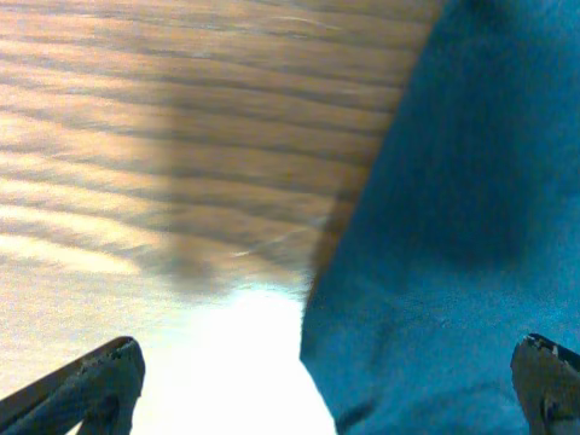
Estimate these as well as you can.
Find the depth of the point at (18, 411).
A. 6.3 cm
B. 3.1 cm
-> A
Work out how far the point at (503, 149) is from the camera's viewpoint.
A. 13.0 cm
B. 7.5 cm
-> A
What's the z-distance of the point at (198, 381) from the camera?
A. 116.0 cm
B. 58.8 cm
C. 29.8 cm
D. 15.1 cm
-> D
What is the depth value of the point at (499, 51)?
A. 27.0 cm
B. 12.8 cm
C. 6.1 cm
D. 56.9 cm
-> B
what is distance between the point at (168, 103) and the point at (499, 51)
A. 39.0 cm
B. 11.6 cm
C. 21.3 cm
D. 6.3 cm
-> B
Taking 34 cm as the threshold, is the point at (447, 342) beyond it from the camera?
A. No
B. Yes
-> A
